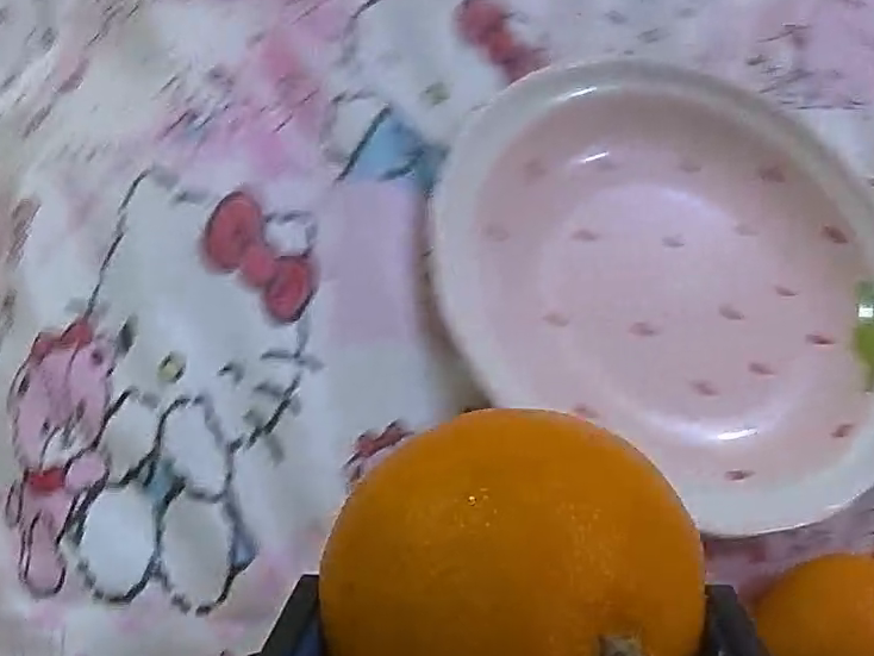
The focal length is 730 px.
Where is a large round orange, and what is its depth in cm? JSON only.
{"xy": [512, 573], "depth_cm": 9.2}
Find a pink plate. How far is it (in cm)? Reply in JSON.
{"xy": [651, 256], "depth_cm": 28.2}
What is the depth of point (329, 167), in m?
0.24
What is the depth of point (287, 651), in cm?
9.3
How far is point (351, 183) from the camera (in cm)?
24.3
